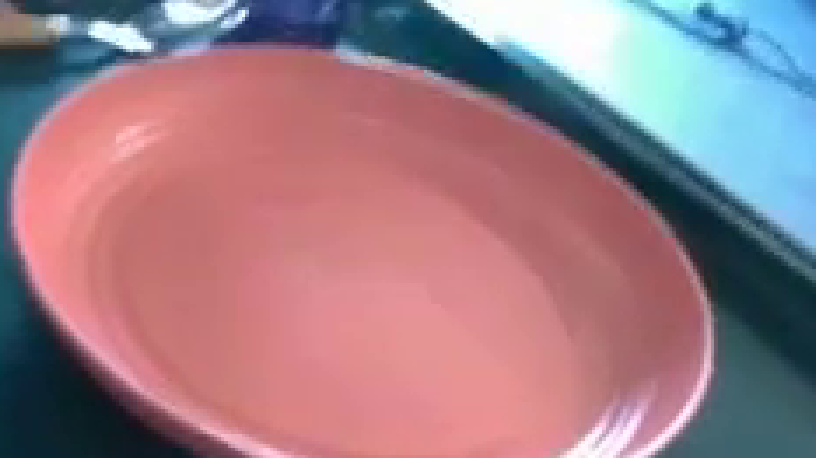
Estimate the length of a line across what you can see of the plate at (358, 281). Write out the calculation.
Physical size ≈ 23.9 cm
Opposite edges: (15, 170), (699, 398)
Apparent size = sqrt((699 - 15)^2 + (398 - 170)^2) = 721 px
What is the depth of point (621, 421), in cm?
37.6
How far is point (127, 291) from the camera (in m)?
0.394
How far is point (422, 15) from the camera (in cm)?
61.9
